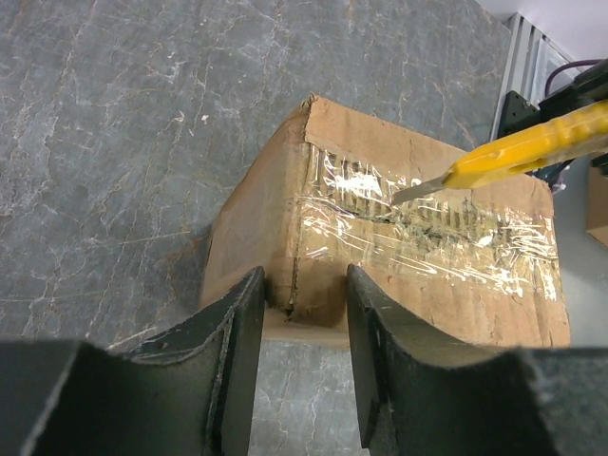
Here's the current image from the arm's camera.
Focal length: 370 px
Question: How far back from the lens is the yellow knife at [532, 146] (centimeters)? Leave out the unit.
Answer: 9.2

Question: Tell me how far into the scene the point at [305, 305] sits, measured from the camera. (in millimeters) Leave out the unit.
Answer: 140

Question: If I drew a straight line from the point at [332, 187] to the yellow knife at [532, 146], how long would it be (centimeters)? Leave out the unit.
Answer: 8.2

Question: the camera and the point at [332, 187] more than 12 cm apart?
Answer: Yes

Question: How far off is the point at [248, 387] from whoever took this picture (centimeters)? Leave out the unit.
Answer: 10.9

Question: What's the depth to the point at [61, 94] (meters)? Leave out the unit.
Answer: 0.333

